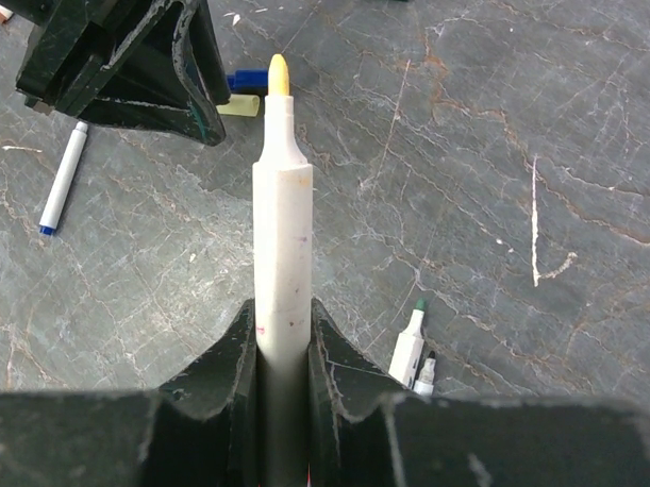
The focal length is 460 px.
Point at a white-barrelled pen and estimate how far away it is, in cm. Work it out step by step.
Pixel: (281, 170)
Edge pixels: (254, 282), (311, 282)
Size in the image = 311 - 254 = 57 px
True size ~ 1.2 cm
Distance = focal length * true size / size in the image = 460 * 1.2 / 57 = 9.7 cm
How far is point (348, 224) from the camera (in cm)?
25.6
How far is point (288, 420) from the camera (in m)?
0.102
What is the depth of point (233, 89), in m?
0.280
